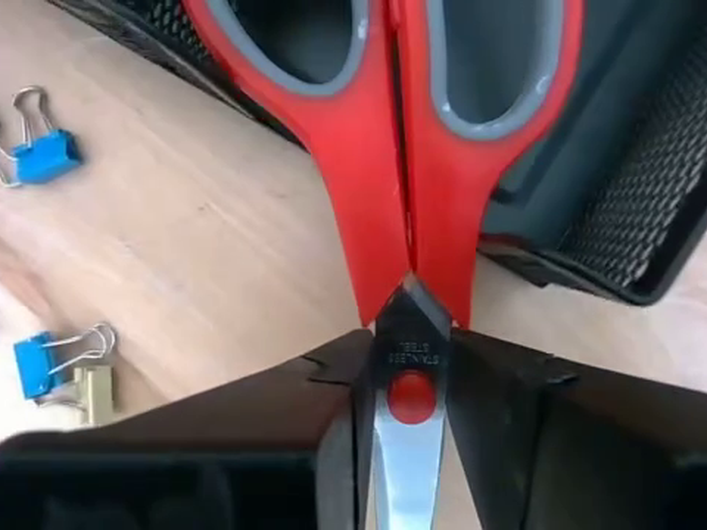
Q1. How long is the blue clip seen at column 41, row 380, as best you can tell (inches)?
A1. 0.6

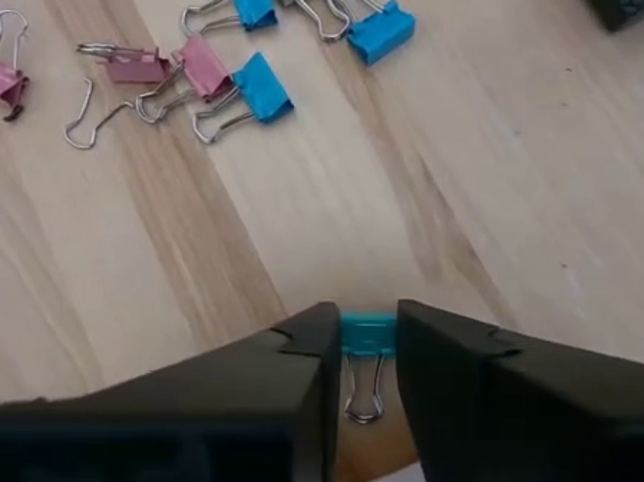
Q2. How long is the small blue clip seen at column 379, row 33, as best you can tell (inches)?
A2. 0.6

